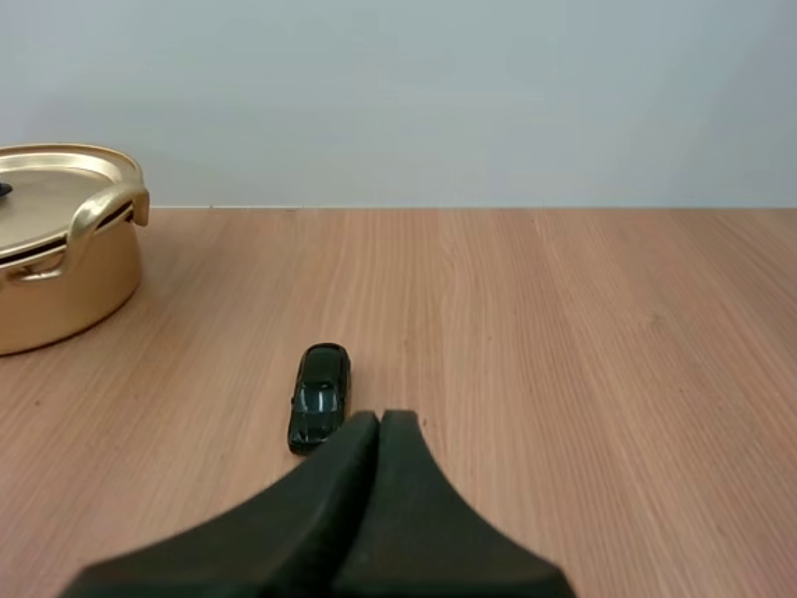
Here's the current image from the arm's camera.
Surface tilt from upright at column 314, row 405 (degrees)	77
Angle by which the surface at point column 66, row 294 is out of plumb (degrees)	14
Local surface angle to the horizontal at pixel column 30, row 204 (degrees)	5
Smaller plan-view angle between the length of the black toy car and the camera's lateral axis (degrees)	88
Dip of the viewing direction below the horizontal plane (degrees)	36
